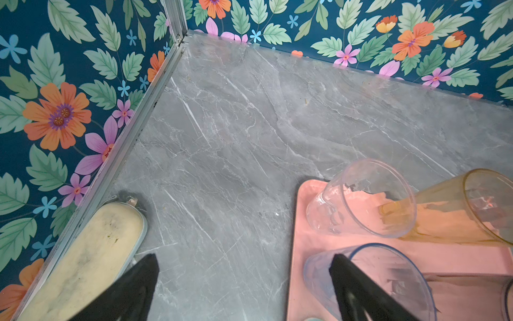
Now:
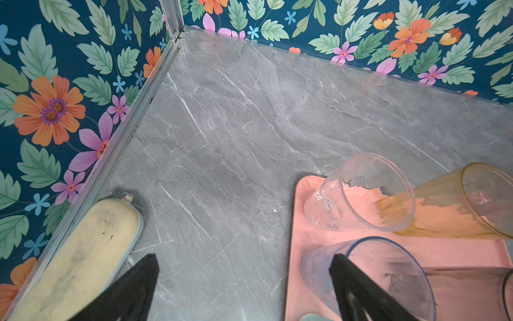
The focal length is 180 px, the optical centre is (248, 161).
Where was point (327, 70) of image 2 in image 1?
[329, 73]
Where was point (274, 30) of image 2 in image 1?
[276, 33]
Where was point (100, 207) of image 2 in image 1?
[105, 211]
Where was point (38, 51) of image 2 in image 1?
[47, 59]
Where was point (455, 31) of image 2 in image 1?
[459, 34]
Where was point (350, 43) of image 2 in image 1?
[353, 46]
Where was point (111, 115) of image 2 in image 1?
[116, 119]
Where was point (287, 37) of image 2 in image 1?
[289, 40]
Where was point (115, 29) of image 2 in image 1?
[120, 35]
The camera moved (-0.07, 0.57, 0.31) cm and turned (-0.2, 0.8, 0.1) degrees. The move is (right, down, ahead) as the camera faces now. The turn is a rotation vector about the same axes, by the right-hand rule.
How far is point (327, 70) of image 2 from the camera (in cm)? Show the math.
In image 1: (329, 73)
Lens distortion: small, but non-square pixels can throw off triangulation
Estimated depth ≈ 47.7 cm
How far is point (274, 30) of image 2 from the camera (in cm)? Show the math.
In image 1: (276, 33)
Lens distortion: small, but non-square pixels can throw off triangulation
Estimated depth ≈ 47.8 cm
